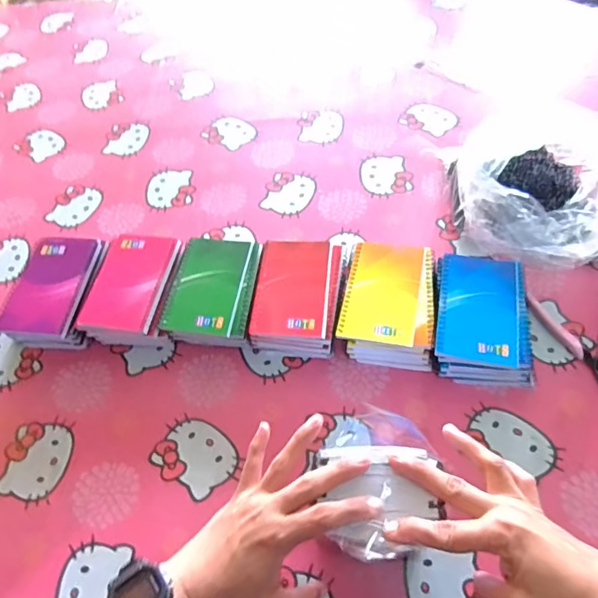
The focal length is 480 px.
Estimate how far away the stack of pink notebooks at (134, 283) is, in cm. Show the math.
Opposite edges: (128, 235), (128, 345)
Real size: about 13.5 cm
Apparent size = 345 - 235 = 110 px
Distance = focal length * real size / apparent size = 480 * 13.5 / 110 = 58.9 cm
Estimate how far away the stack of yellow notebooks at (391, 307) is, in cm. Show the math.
Opposite edges: (384, 244), (384, 366)
Real size: about 14.1 cm
Apparent size = 366 - 244 = 122 px
Distance = focal length * real size / apparent size = 480 * 14.1 / 122 = 55.5 cm
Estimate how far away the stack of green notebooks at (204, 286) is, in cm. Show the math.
Opposite edges: (221, 240), (201, 344)
Real size: about 12.9 cm
Apparent size = sqrt((221 - 201)^2 + (344 - 240)^2) = 106 px
Distance = focal length * real size / apparent size = 480 * 12.9 / 106 = 58.4 cm
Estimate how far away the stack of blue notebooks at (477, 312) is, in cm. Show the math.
Opposite edges: (484, 257), (484, 386)
Real size: about 14.4 cm
Apparent size = 386 - 257 = 129 px
Distance = focal length * real size / apparent size = 480 * 14.4 / 129 = 53.6 cm
